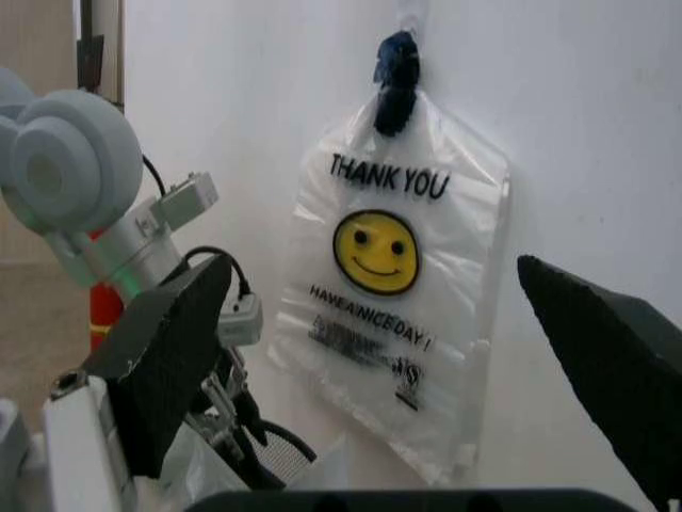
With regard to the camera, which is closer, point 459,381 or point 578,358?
point 578,358

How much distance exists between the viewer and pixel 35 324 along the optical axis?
1173mm

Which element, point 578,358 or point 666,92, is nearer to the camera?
point 578,358

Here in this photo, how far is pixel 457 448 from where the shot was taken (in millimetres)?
414

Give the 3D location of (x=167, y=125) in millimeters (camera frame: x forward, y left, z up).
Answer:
(796, 393, 228)

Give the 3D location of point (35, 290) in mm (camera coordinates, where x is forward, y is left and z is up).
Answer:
(1416, 1251, -104)

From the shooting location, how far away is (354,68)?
1.701 ft

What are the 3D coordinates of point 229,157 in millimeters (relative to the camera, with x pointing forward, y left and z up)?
(683, 214, 148)

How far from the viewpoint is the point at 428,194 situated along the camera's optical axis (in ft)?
1.440

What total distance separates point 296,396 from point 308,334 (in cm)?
11.4

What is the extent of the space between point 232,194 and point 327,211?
0.256 m

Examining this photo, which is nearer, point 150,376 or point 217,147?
point 150,376

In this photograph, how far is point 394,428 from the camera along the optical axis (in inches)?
18.35

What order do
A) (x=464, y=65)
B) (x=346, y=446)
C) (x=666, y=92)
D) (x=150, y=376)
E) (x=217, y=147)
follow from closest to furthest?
(x=150, y=376)
(x=666, y=92)
(x=464, y=65)
(x=346, y=446)
(x=217, y=147)

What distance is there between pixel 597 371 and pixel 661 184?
1.192ft

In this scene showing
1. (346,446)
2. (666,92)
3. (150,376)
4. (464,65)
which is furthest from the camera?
(346,446)

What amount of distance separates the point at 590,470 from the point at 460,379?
0.510ft

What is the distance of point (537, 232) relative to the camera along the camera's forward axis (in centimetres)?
39.8

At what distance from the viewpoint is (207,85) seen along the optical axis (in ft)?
2.329

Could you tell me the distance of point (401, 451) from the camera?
1.478 feet

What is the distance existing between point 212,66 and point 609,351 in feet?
2.485

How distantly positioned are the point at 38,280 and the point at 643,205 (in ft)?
6.654

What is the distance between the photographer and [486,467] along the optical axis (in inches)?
17.42
